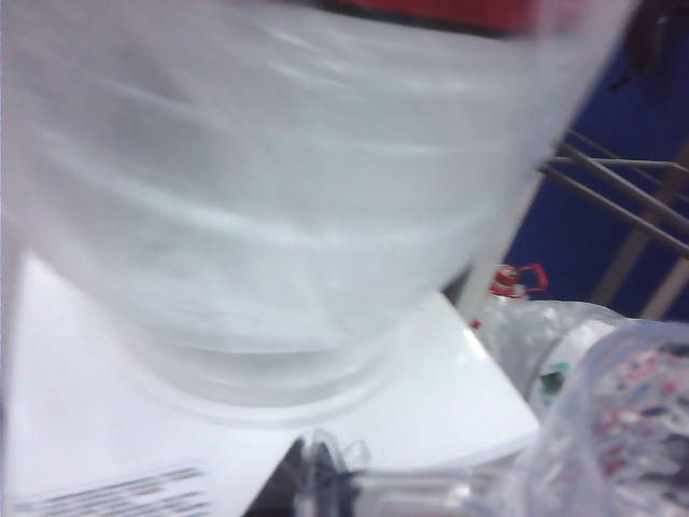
The distance between the lens and point (84,363) is 27.6 cm.
Point (184,423) sits 26.0 cm from the camera.
The camera sees point (187,219) at a depth of 16.2 cm.
The Euclidean distance from point (287,334) to point (64,317) measures 17.5 cm.
